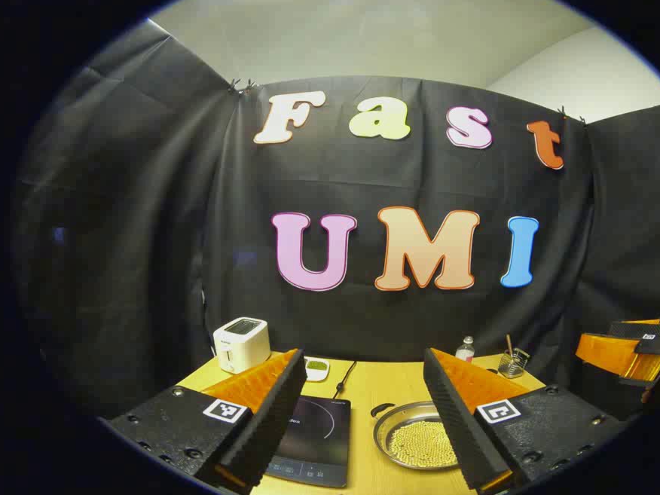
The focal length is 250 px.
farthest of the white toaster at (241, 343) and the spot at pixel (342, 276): The spot at pixel (342, 276).
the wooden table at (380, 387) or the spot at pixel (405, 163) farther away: The spot at pixel (405, 163).
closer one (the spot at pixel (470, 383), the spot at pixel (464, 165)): The spot at pixel (470, 383).
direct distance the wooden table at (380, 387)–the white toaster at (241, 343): 461 millimeters.
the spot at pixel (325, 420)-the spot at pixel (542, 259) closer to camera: The spot at pixel (325, 420).
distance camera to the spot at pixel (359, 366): 779 millimeters.
